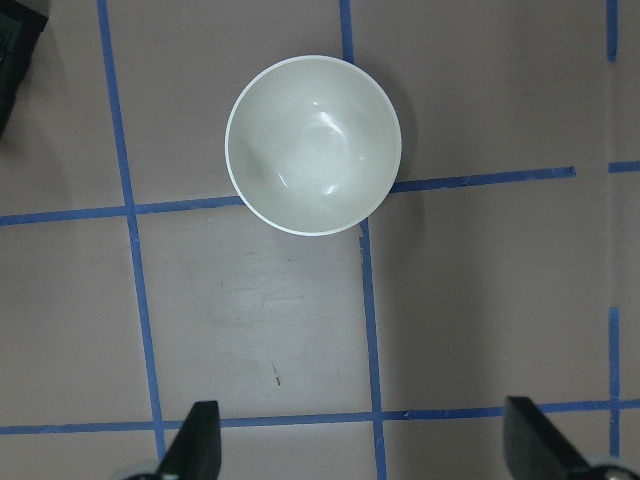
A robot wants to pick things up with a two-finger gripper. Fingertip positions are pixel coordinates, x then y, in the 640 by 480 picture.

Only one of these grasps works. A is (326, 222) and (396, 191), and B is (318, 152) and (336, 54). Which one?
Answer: B

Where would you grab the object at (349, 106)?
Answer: [[315, 150], [371, 71]]

